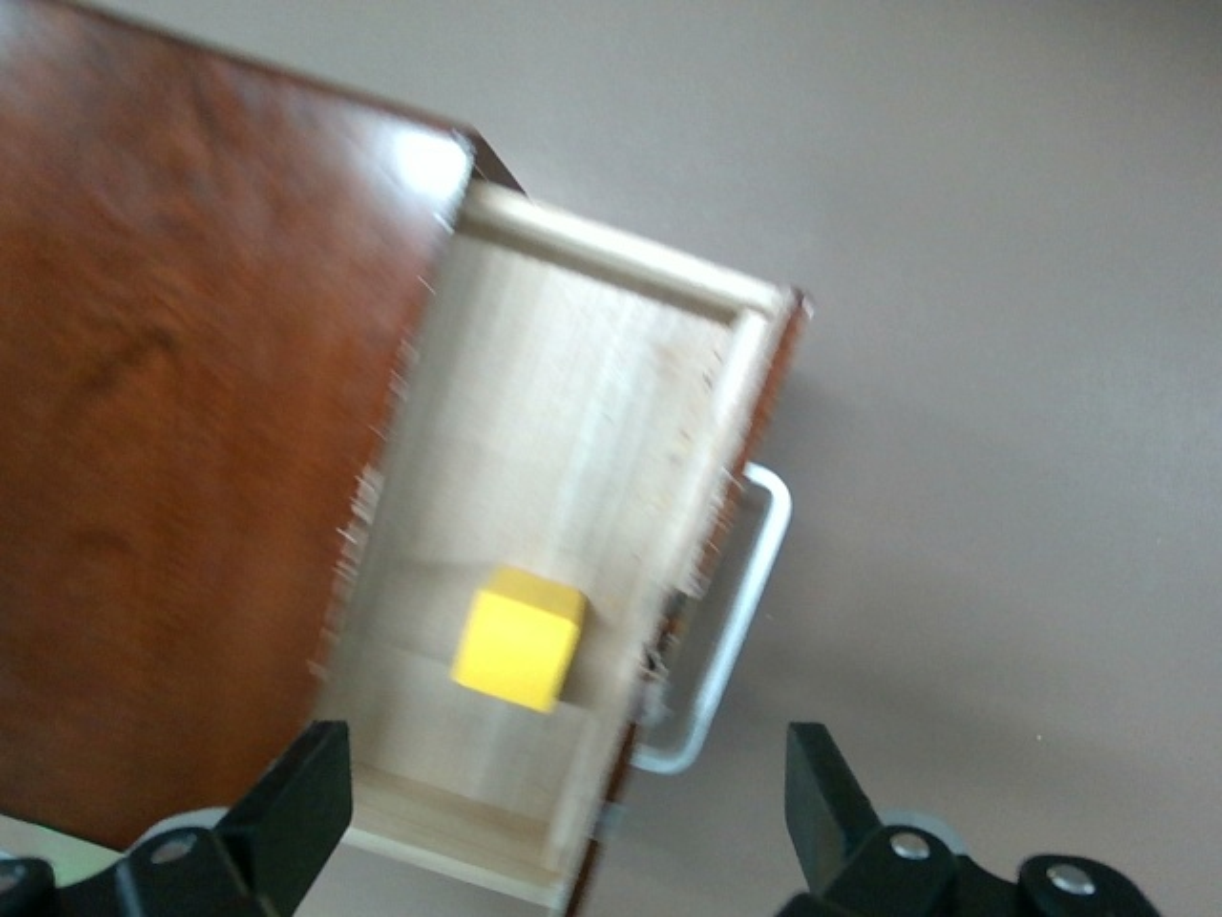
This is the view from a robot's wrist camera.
- If the drawer at (556, 421) were slid to the block at (520, 639), which way would it move in the image, down or up?
A: down B: up
- A: down
- Is the block at (520, 639) more than 0.04 m in width?
A: No B: Yes
- B: Yes
